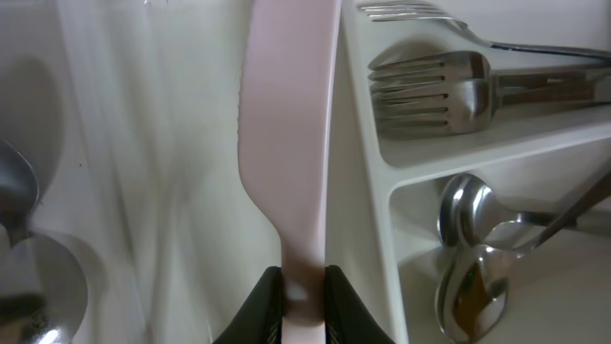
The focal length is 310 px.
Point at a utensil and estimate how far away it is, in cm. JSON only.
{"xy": [284, 108], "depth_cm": 7.3}
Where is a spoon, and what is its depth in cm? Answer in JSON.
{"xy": [474, 285], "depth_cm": 16.0}
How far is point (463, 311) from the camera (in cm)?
15.4
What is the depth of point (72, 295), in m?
0.123
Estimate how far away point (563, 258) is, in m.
0.194
